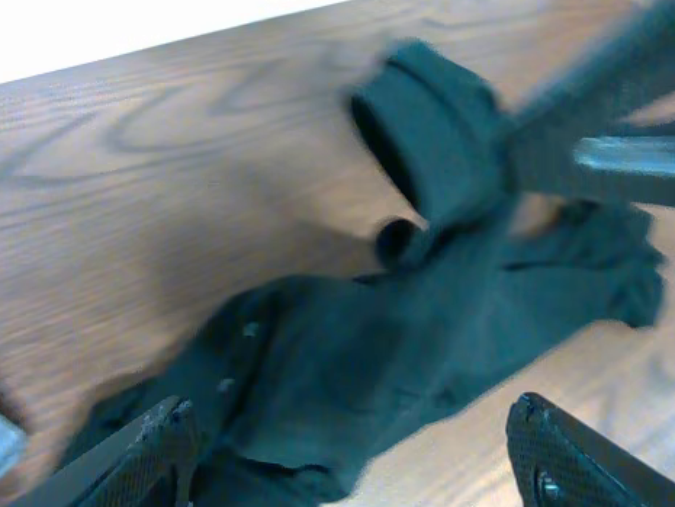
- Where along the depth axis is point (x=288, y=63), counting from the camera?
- 51.9 centimetres
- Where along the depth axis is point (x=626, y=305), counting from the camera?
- 44.2 centimetres
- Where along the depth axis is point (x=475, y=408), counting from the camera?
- 38.2 centimetres
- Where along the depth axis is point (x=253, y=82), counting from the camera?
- 49.7 centimetres
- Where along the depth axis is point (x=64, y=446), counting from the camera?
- 31.9 centimetres
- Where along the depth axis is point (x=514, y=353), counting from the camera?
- 40.2 centimetres
